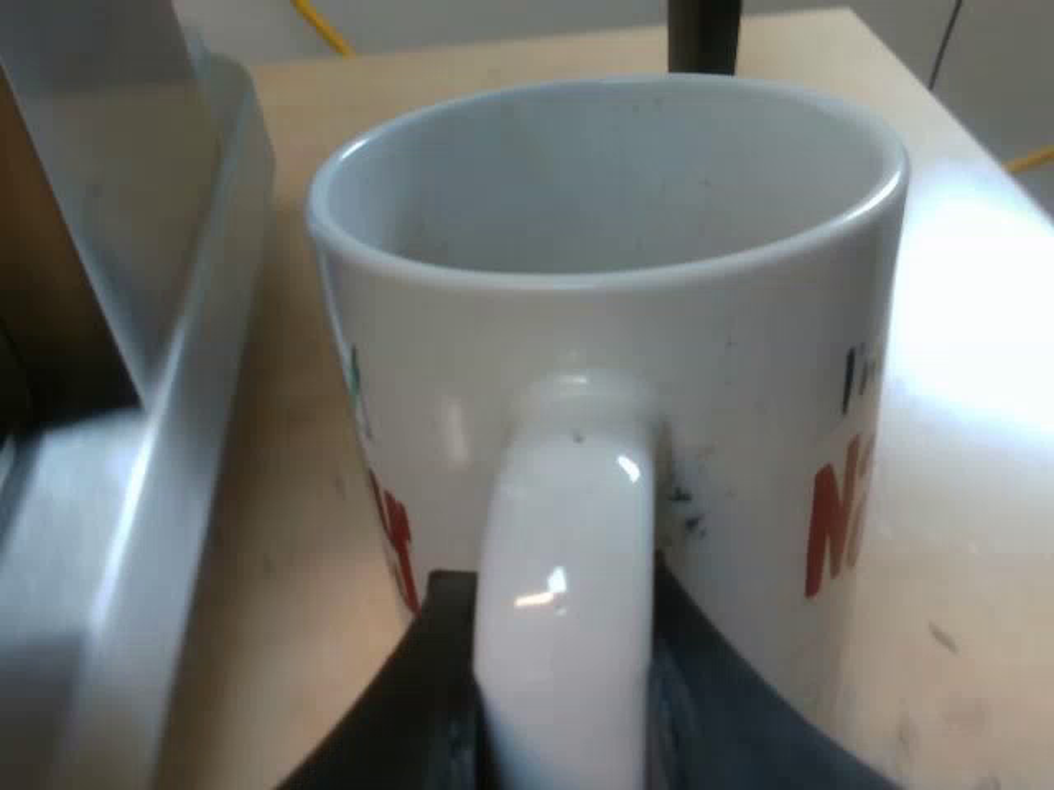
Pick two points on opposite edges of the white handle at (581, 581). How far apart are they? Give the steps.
Physical size ≈ 1.6 cm
Endpoints: (479, 579), (651, 584)
Size in pixels = √((651 - 479)² + (584 - 579)²) = 172 px
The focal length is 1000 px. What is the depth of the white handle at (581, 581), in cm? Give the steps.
Depth = focal length × physical size / size in pixels = 1000 × 1.6 / 172 = 9.3 cm
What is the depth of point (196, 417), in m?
0.222
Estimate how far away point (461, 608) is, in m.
0.095
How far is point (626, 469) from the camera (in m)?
0.103
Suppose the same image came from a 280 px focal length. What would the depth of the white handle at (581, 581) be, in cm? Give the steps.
Depth = focal length × physical size / size in pixels = 280 × 1.6 / 172 = 2.6 cm
